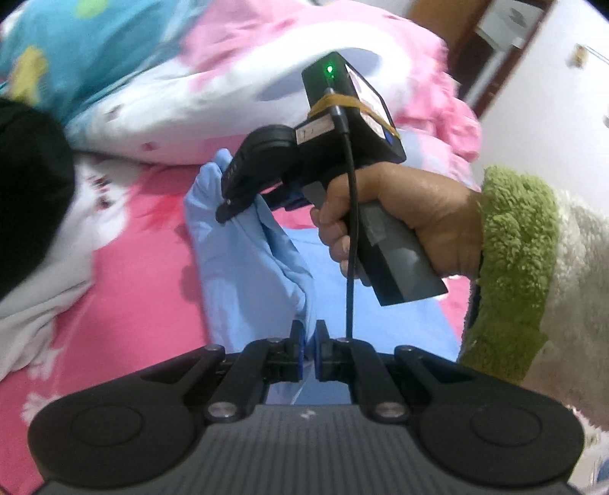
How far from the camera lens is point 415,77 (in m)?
0.524

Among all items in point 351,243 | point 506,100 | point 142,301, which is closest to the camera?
point 351,243

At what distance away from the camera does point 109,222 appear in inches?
11.84

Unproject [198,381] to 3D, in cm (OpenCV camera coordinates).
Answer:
(-3.0, 3.4, 7.1)

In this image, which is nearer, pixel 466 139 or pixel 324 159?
pixel 324 159

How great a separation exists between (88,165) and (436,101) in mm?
904

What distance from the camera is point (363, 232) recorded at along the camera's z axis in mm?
174

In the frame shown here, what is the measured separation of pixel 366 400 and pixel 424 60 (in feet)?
2.653

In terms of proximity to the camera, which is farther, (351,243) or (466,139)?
(466,139)

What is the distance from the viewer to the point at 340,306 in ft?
1.157

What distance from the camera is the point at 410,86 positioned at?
0.499 meters

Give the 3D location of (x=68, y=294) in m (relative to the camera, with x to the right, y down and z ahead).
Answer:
(-0.252, 0.036, 0.221)

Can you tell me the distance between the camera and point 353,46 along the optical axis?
0.382 meters

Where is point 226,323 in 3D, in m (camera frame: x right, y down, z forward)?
(-0.071, 0.057, 0.244)

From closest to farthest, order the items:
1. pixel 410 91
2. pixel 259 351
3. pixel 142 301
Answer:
pixel 259 351 < pixel 142 301 < pixel 410 91

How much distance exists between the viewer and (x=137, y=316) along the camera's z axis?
25.2cm

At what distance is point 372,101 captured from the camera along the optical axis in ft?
0.631

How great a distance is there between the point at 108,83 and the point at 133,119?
0.145 meters

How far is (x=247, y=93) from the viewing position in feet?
1.059

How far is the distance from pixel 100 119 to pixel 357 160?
39.9cm

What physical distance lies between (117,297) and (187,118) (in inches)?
9.74

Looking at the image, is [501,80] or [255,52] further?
[501,80]

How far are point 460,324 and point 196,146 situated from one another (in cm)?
52.0
